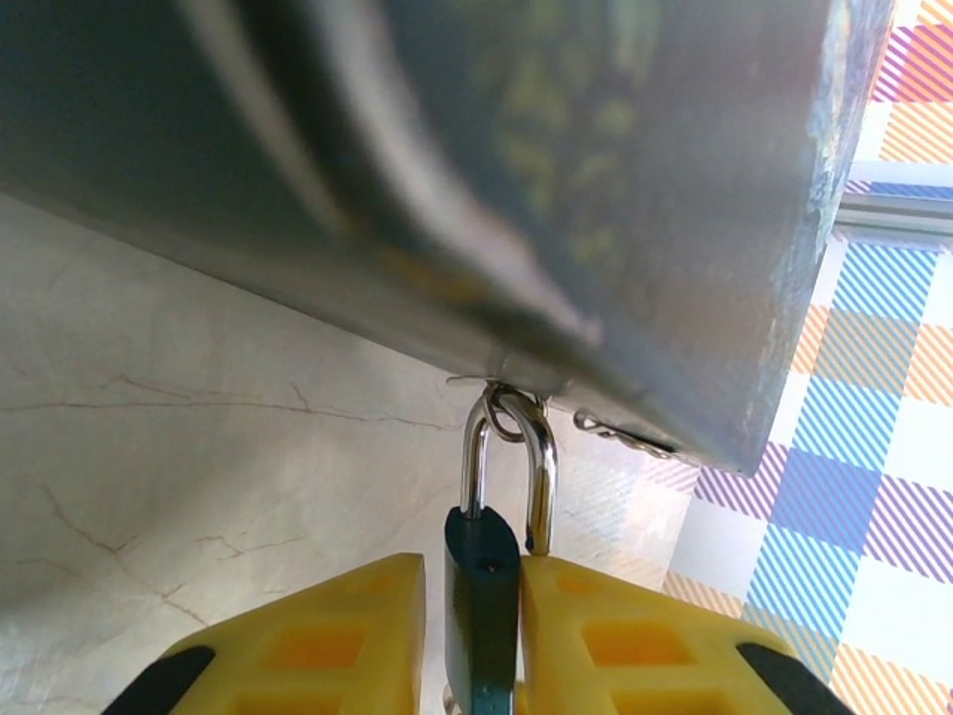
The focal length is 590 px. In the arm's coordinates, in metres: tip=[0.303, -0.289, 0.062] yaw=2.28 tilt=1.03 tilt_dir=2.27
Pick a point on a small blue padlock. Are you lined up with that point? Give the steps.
Small blue padlock: pixel (481, 604)
Spot straight below the gripper: (280, 492)
Offset right in the picture ≈ -0.008 m (measured in the arm's xy plane; from this camera angle, the point appears right of the landing spot)
Offset up in the picture ≈ 0.006 m (measured in the arm's xy plane; from this camera angle, the point appears below the landing spot)
Picture right, in the arm's axes = (cos(yaw), sin(yaw)) = (cos(2.28), sin(2.28)) = (-0.651, 0.759)
Picture up, in the arm's axes = (-sin(yaw), cos(yaw)) = (-0.759, -0.651)
Move = offset right × picture right + offset up × picture up = -0.008 × (-0.651, 0.759) + 0.006 × (-0.759, -0.651) = (0.001, -0.010) m
New position = tip + move = (0.303, -0.289) + (0.001, -0.010) = (0.304, -0.299) m
Distance to move = √(0.001² + (-0.010)²) = 0.010 m
Lined up (within 0.02 m)? 0.010 < 0.02, so yes
